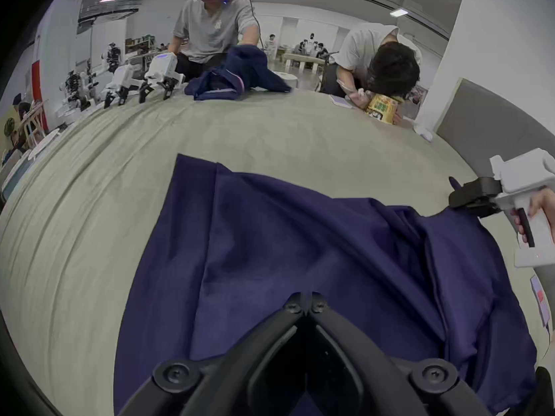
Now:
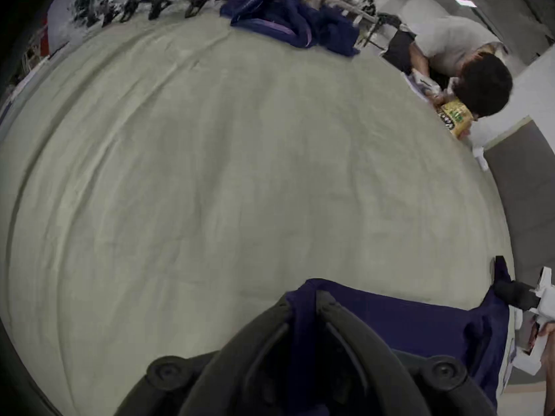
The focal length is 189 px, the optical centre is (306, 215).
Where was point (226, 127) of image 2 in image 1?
[192, 143]
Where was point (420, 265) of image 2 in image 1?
[325, 186]
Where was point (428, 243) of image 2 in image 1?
[336, 175]
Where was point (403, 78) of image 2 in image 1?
[335, 97]
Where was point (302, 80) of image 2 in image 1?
[237, 116]
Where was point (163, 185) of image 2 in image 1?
[161, 165]
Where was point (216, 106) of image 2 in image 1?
[188, 136]
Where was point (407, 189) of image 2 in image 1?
[311, 150]
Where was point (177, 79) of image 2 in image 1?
[167, 129]
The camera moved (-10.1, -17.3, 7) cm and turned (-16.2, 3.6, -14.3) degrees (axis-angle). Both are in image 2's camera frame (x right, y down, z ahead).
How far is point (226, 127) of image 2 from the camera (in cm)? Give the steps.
Match in image 1: (192, 143)
Lens distortion: too large to triangulate
Estimated depth ≈ 15.1 cm
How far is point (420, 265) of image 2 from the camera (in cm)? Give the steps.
Match in image 1: (325, 186)
Lens distortion: too large to triangulate
Estimated depth ≈ 19.1 cm
